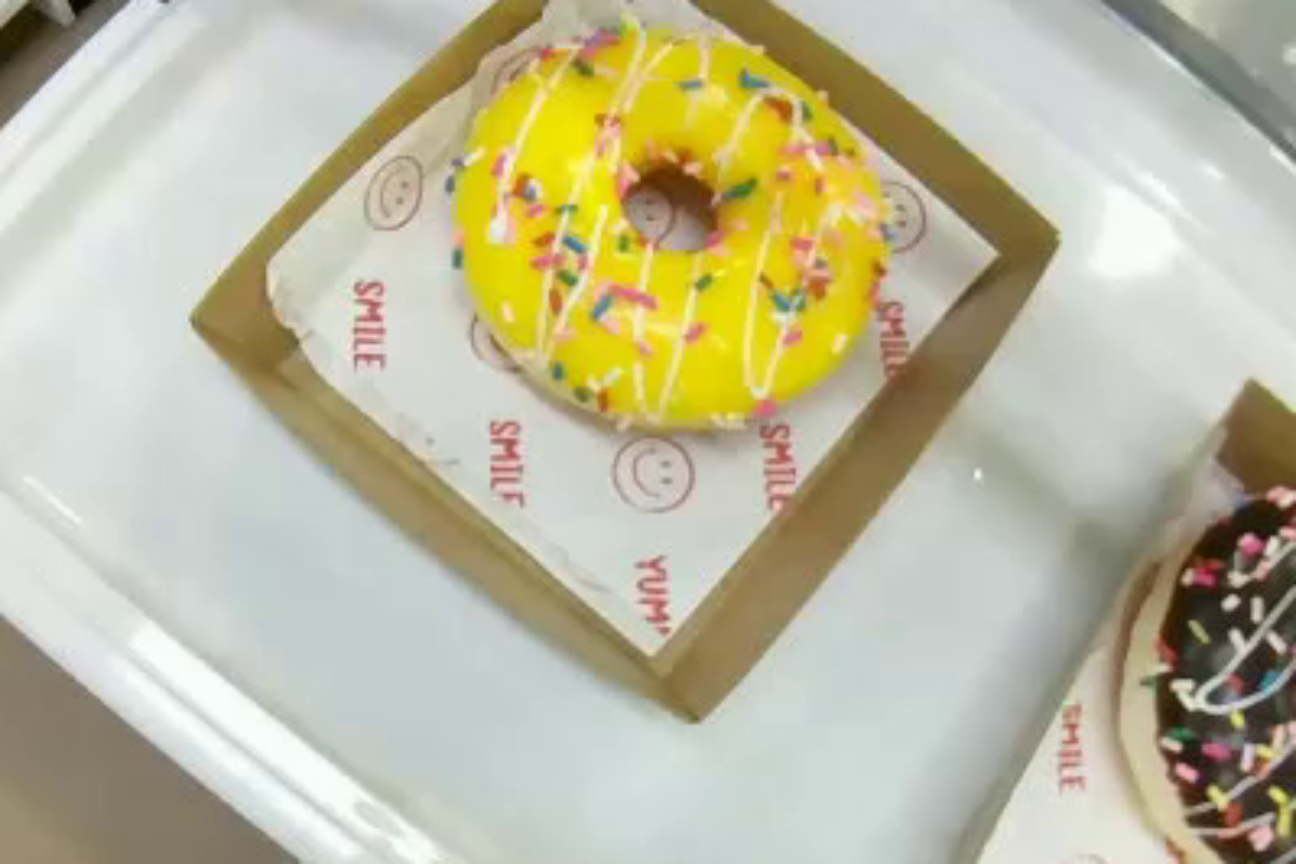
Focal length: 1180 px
> If a line-scan sensor read this frame column by column starting from the right edge, which would it capture first, the yellow donut @ (x=664, y=339) or the sprinkled donut @ (x=1291, y=664)?
the sprinkled donut
> If the yellow donut @ (x=664, y=339) started tipping sideways toward the sprinkled donut @ (x=1291, y=664), which side of the yellow donut @ (x=664, y=339), right or left as the camera sees it, would need a brace?
right
